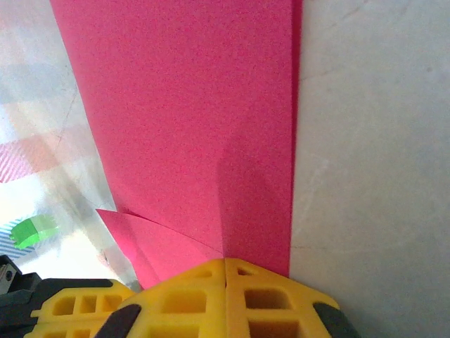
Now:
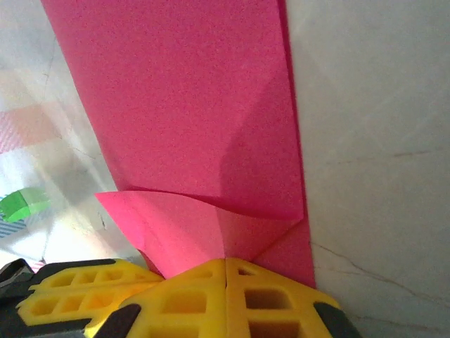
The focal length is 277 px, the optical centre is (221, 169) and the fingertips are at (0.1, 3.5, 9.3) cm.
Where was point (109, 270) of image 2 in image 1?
[107, 295]
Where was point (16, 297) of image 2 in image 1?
[19, 325]
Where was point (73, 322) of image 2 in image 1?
out of view
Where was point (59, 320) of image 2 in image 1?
out of view
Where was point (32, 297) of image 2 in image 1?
[38, 329]
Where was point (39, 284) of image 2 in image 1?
[40, 309]
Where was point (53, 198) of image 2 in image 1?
[61, 223]
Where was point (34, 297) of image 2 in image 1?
[40, 329]
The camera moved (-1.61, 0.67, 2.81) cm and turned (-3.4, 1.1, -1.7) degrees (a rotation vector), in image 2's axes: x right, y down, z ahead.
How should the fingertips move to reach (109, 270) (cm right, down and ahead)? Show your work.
Match in image 1: (107, 295)
Lens distortion: small
Without the rotation = (107, 295) rotated by (3.4, -1.1, 1.7) degrees = (100, 273)
Disparity in x = 100 - 109 = -9 px, too small to triangulate
Depth by eye ~ 14.6 cm
Right of the camera = (x - centre x) * depth / focal length = (109 - 221) * 14.6 / 277 = -5.9 cm
Down from the camera = (y - centre y) * depth / focal length = (270 - 169) * 14.6 / 277 = 5.3 cm
From the fingertips = (right, down, depth) - fingertips = (-5.9, 5.3, 14.6) - (0.1, 3.5, 9.3) = (-6.0, 1.8, 5.3) cm
If I closed now, would that point be between the fingertips? no
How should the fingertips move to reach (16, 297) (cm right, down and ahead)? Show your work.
Match in image 1: (19, 325)
Lens distortion: too large to triangulate
Depth by eye ~ 12.8 cm
Right of the camera ~ -9.6 cm
Down from the camera ~ 6.0 cm
From the fingertips = (right, down, depth) - fingertips = (-9.6, 6.0, 12.8) - (0.1, 3.5, 9.3) = (-9.7, 2.5, 3.5) cm
If I closed now, would that point be between the fingertips? no
